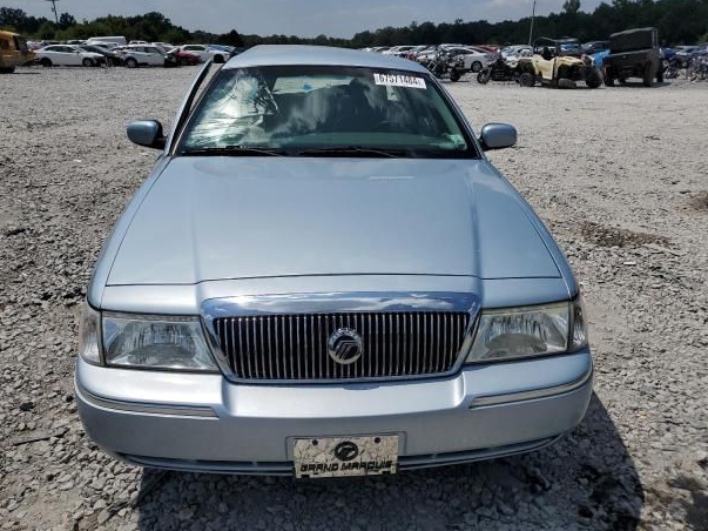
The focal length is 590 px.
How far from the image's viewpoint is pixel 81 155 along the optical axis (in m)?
8.10

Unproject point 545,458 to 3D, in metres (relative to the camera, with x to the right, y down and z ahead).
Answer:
(0.79, 0.80, 2.43)

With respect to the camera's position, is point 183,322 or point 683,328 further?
point 683,328

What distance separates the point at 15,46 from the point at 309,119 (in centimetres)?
3071

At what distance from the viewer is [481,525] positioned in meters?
2.11

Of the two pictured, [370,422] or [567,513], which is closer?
[370,422]

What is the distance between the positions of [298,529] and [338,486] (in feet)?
0.81

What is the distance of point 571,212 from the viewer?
19.2ft

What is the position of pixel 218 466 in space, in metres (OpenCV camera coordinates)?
(-0.42, 0.63, 1.83)

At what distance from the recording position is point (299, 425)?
1.74 metres

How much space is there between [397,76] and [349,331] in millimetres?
2204

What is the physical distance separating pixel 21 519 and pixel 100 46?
149 ft

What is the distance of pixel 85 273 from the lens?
165 inches

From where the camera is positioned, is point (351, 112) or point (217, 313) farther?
point (351, 112)

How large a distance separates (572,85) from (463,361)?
23.0m

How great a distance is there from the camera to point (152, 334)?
1.87 m

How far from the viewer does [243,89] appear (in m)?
3.37

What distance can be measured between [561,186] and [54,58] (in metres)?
38.8

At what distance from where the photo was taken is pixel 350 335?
5.88 feet

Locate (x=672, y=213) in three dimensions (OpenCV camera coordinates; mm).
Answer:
(3153, -517, 5858)

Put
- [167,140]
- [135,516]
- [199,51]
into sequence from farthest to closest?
[199,51] > [167,140] > [135,516]

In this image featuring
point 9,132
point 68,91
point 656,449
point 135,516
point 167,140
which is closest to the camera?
point 135,516

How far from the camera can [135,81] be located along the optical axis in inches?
947
